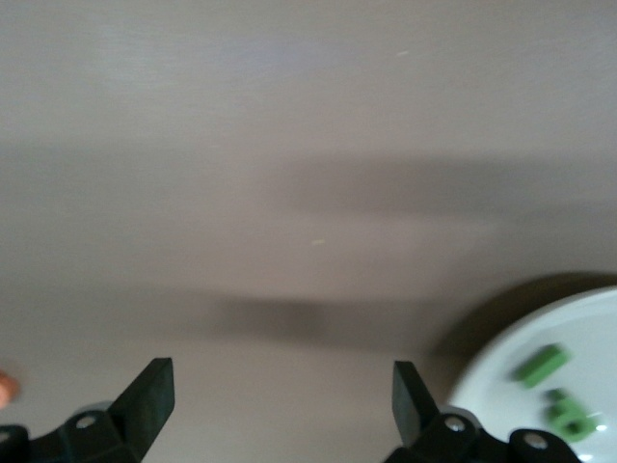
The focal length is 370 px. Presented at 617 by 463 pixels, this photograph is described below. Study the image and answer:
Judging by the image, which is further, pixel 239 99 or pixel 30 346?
pixel 30 346

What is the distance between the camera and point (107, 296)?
228 mm

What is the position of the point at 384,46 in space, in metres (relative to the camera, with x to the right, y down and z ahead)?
(0.036, -0.091, 0.180)

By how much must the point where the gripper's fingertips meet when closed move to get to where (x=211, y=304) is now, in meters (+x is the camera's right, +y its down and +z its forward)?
(-0.049, -0.017, 0.062)

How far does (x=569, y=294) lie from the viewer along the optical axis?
21.1 centimetres

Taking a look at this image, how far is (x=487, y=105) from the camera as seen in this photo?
18.5 centimetres

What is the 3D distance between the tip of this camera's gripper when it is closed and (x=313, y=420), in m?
0.105

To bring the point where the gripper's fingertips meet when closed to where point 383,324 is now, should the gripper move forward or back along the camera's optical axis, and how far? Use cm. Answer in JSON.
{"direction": "forward", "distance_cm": 5.9}

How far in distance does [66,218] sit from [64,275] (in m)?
0.037

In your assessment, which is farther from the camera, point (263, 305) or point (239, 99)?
point (263, 305)

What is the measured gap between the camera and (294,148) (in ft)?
0.646

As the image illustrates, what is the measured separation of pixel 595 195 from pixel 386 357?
0.146 meters

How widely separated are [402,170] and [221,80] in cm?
10.4

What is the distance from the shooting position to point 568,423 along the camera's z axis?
0.229m

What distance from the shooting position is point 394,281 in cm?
21.5

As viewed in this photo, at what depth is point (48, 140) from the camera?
0.203 metres

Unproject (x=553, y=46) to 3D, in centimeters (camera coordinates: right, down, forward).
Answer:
(11.6, -8.9, 17.6)

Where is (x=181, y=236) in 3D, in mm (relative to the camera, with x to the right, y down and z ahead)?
(-74, 2, 215)

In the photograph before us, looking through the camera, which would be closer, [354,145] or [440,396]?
[354,145]

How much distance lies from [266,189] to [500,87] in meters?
0.129

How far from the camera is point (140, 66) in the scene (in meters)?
0.189

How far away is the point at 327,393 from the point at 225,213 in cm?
13.2

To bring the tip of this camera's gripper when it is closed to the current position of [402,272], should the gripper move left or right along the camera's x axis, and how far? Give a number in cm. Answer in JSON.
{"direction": "right", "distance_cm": 6.3}

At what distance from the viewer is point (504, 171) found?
19.4 cm
